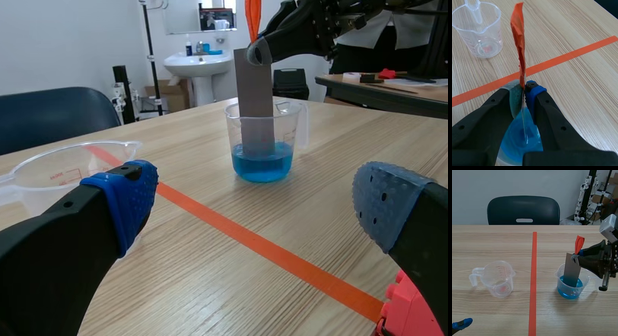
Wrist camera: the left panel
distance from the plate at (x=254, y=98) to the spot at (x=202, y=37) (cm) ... 254.5
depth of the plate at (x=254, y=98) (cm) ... 35.6
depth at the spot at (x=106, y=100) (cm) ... 73.9
